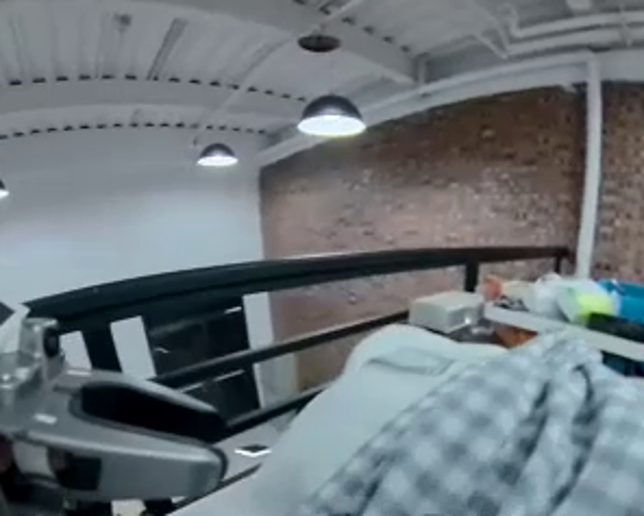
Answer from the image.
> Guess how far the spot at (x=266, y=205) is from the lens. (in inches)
Estimated at 262.9 in.
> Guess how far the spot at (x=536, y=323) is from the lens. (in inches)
Estimated at 24.4 in.
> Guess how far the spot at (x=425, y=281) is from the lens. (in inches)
Estimated at 142.3 in.
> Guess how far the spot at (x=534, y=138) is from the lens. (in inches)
Estimated at 100.6 in.
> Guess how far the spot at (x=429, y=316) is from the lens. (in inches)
Estimated at 36.6 in.
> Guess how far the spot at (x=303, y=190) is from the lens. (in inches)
Estimated at 219.0 in.
